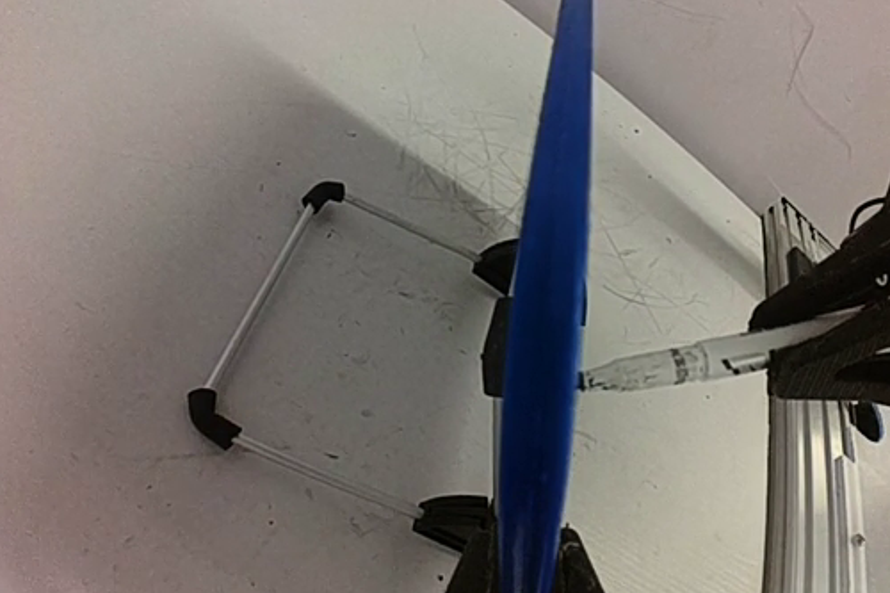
The marker at (736, 355) is located seven centimetres from the end effector's fingertips.
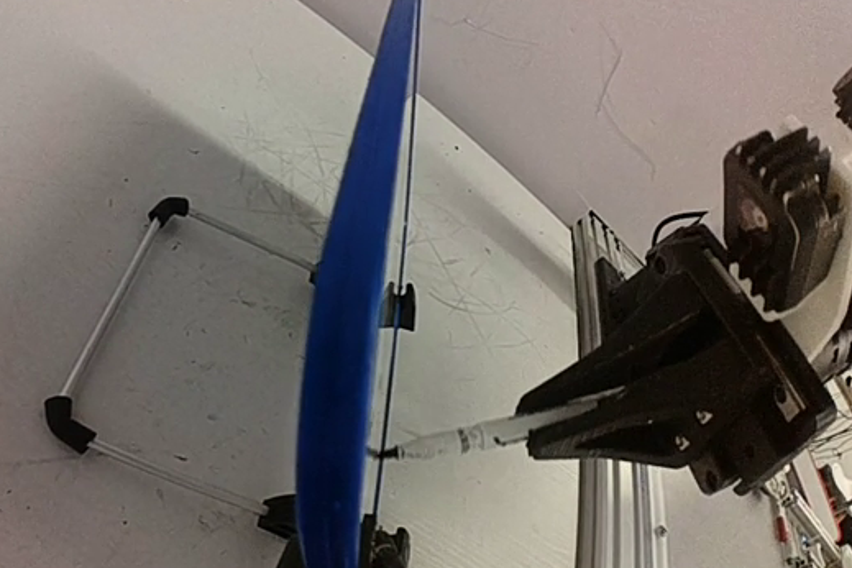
The marker at (506, 432) is located ten centimetres from the end effector's fingertips.
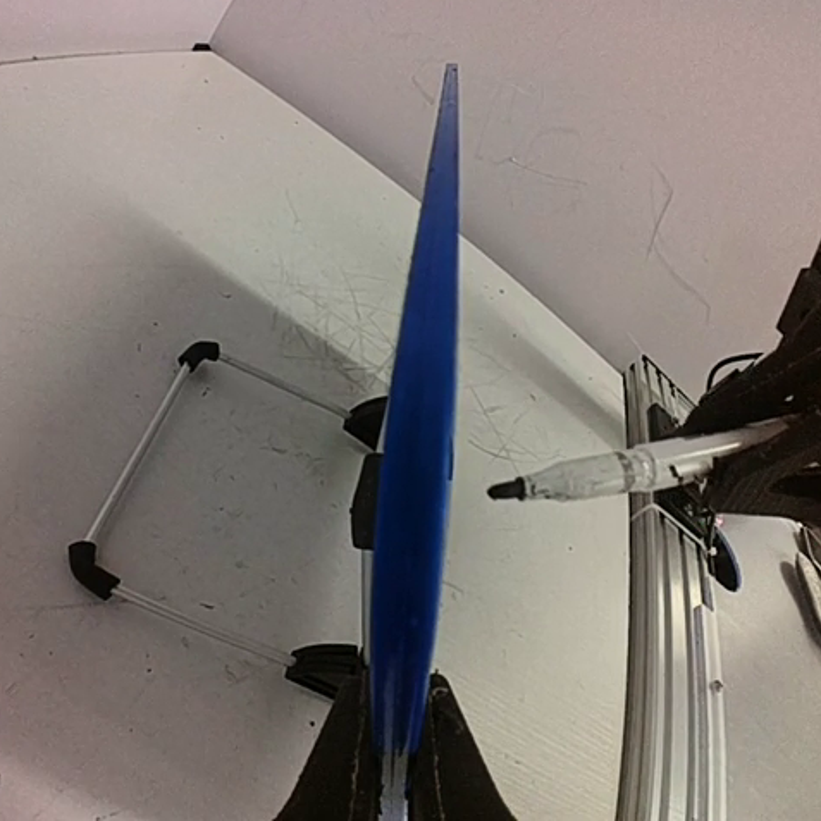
The marker at (649, 467) is located seven centimetres from the end effector's fingertips.
